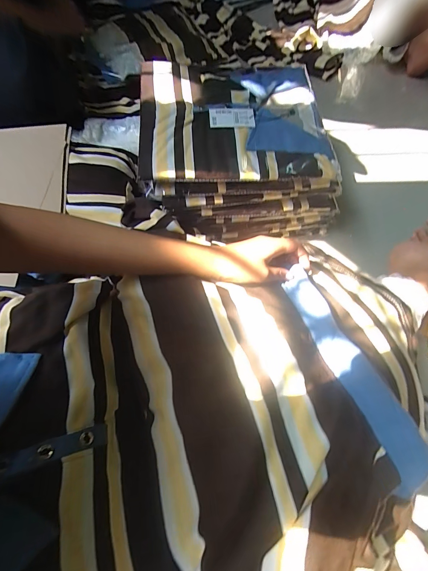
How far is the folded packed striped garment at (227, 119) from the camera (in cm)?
45.4
